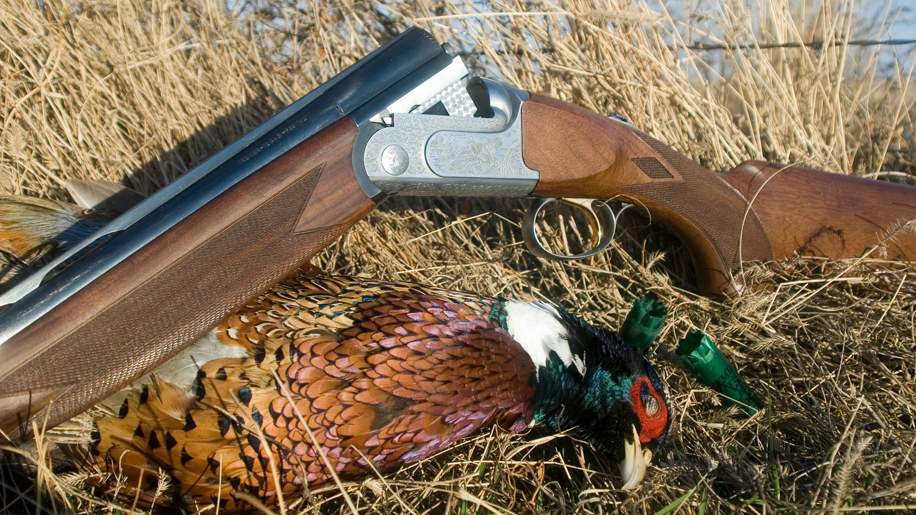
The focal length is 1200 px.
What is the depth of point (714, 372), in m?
0.747
